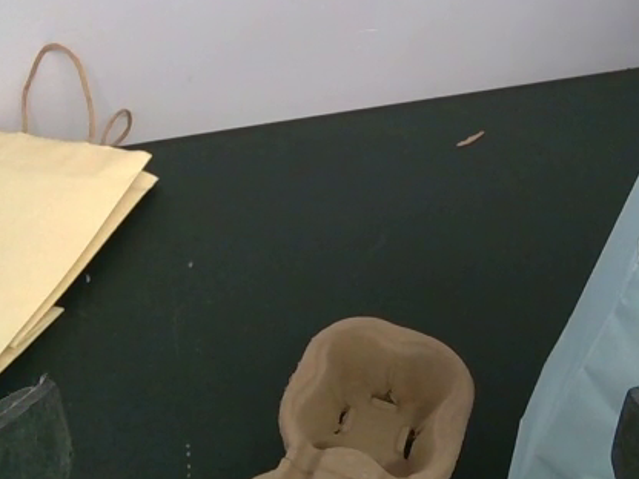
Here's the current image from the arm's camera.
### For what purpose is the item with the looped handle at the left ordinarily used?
It is a paper bag, ordinarily used for carrying goods such as shopping.

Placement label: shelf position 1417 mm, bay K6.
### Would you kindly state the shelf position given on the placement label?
The shelf position given is 1417 mm.

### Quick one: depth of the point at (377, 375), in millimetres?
394

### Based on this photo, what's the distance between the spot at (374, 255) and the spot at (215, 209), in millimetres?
160

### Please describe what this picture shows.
A dark surface against a pale wall holds a yellowish paper bag with a cord handle on the left, a moulded tan object with slits at the bottom, and a light blue item on the right, with dark gripper tips visible at the lower edges.

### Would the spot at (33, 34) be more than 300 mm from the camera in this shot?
yes

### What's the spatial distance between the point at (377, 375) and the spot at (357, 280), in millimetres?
118

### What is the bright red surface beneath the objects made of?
The surface is dark green, not red.

